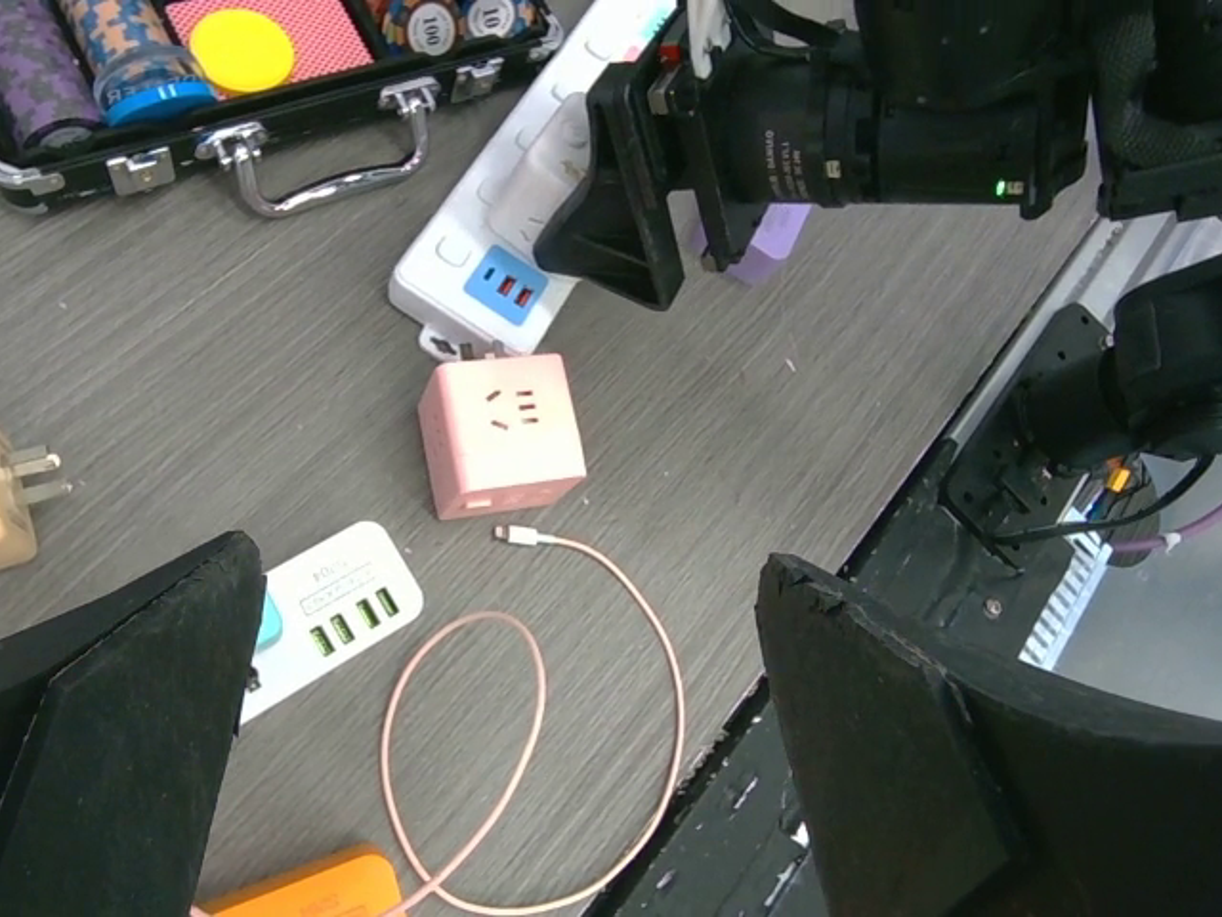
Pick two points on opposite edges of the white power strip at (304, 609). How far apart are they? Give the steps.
True size ≈ 4.9 cm
Edges: (278, 566), (339, 667)
Size in the image = √((339 - 278)² + (667 - 566)²) = 118 px
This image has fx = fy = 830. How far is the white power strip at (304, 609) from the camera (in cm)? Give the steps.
Depth = focal length · true size / size in the image = 830 · 4.9 / 118 = 34.5 cm
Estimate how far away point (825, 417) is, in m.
0.484
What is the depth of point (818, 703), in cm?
11.6
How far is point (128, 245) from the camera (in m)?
0.396
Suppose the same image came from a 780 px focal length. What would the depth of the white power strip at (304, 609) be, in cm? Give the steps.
Depth = focal length · true size / size in the image = 780 · 4.9 / 118 = 32.4 cm
